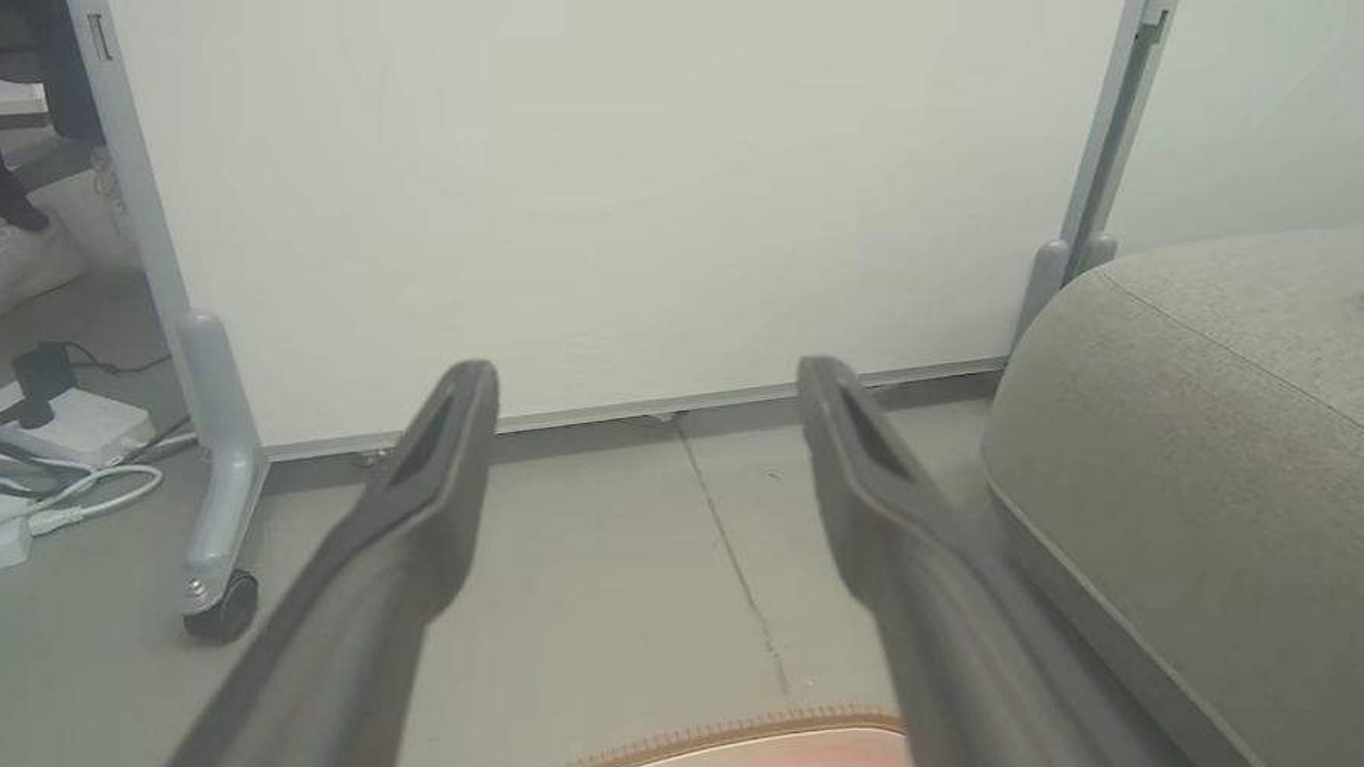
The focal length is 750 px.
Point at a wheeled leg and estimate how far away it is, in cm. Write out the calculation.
Location: (220, 591)
Edge pixels: (223, 641), (224, 332)
Apparent span = sqrt((224 - 223)^2 + (641 - 332)^2) = 309 px
True span: about 26.6 cm
Depth = focal length * true span / apparent span = 750 * 26.6 / 309 = 64.6 cm
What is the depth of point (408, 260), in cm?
70.3
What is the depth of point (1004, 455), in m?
0.663
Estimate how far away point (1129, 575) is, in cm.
52.9
